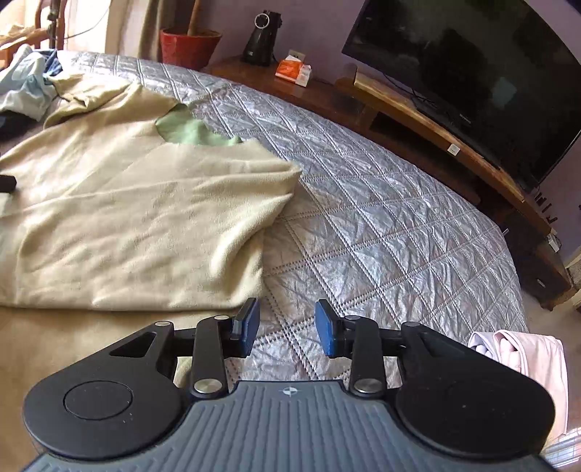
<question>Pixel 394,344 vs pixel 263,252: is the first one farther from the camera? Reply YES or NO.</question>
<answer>NO</answer>
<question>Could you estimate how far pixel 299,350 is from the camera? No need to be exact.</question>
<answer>approx. 19 cm</answer>
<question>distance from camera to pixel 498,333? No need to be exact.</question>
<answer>approx. 23 cm</answer>
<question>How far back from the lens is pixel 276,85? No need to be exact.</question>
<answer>approx. 86 cm</answer>
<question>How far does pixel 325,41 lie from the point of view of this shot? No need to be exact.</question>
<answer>approx. 101 cm</answer>
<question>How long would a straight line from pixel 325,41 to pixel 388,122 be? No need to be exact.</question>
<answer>approx. 55 cm</answer>
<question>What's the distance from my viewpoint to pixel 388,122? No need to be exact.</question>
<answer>approx. 88 cm</answer>
